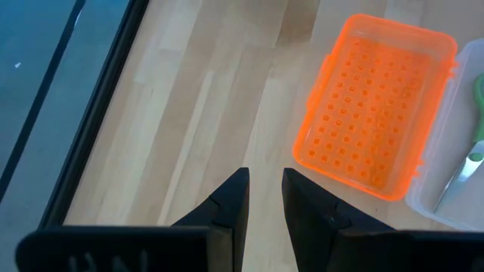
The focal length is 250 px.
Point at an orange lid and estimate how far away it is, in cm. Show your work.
Location: (373, 101)
Edge pixels: (348, 184), (399, 23)
Size in pixels = sqrt((399 - 348)^2 + (184 - 23)^2) = 169 px
True size: about 22.0 cm
Depth = focal length * true size / size in pixels = 250 * 22.0 / 169 = 32.5 cm
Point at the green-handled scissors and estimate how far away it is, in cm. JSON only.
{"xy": [470, 165], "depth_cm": 28.6}
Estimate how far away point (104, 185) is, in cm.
36.4
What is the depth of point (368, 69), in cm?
32.7
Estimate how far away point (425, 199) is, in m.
0.28
